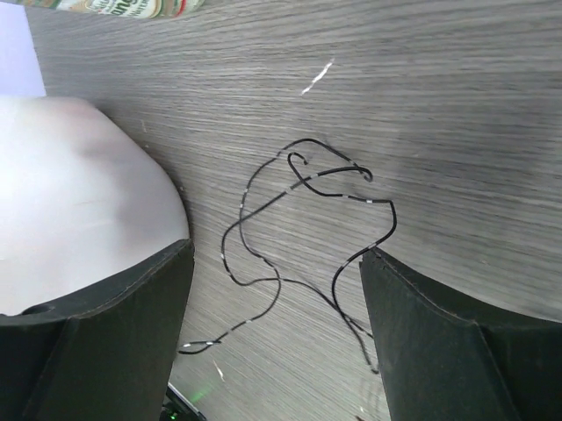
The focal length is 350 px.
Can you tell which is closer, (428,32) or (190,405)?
(428,32)

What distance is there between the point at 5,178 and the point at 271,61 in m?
0.171

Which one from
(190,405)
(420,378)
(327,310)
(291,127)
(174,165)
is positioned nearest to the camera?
(420,378)

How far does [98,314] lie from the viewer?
0.074 metres

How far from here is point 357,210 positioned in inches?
6.94

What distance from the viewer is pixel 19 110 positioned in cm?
25.8

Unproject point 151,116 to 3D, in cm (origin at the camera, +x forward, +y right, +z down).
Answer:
(28.1, -10.8, -7.7)

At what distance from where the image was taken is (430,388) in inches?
3.20

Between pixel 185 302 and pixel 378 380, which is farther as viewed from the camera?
pixel 378 380

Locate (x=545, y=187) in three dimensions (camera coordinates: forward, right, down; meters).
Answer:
(0.121, 0.094, -0.008)

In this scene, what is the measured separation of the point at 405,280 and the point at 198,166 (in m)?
0.193

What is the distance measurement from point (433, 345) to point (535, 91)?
0.095 m

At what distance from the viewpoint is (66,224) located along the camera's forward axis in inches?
8.20

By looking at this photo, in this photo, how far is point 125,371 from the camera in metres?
0.087

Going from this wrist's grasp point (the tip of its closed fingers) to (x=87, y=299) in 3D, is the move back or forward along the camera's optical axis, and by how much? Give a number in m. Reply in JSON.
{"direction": "back", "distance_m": 0.065}

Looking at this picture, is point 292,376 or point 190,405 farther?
point 190,405

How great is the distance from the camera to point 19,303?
0.183m

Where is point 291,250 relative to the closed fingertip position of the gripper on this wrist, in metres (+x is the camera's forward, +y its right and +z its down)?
(0.069, 0.008, 0.008)

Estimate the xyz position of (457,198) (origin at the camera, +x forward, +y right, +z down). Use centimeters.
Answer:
(14.2, 7.3, -0.5)

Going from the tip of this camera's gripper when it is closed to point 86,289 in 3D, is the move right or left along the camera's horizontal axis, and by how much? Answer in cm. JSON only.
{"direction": "left", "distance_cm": 5.0}

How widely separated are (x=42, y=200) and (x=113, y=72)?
150 mm

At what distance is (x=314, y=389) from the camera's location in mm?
244

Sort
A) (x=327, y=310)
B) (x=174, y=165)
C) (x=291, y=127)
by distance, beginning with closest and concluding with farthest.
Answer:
(x=291, y=127) → (x=327, y=310) → (x=174, y=165)

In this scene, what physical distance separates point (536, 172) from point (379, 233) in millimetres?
71

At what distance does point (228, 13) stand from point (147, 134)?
0.139 metres

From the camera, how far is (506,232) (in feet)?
0.440

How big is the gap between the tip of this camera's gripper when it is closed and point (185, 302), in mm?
43
